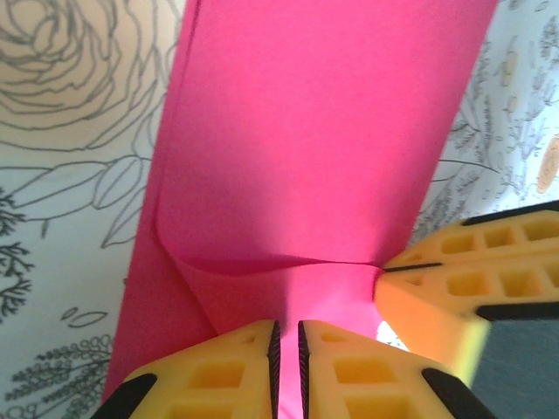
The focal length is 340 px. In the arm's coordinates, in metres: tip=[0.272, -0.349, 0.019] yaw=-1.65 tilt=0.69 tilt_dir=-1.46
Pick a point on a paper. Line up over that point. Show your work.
Paper: pixel (323, 131)
Spot straight below the gripper: (281, 328)
Gap right in the picture ~ 0.015 m
Gap up in the picture ~ 0.054 m
Picture right, in the arm's axes = (cos(yaw), sin(yaw)) = (cos(-1.65), sin(-1.65)) = (-0.079, -0.997)
Picture up, in the arm's axes = (-sin(yaw), cos(yaw)) = (0.997, -0.079)
Move = gap right * picture right + gap up * picture up = 0.015 * (-0.079, -0.997) + 0.054 * (0.997, -0.079) = (0.053, -0.019) m
New position = tip + move = (0.272, -0.349) + (0.053, -0.019) = (0.325, -0.368) m
Distance to move = sqrt(0.053**2 + (-0.019)**2) = 0.056 m
Lined up to begin with (within 0.02 m)? 0.056 >= 0.02, so no
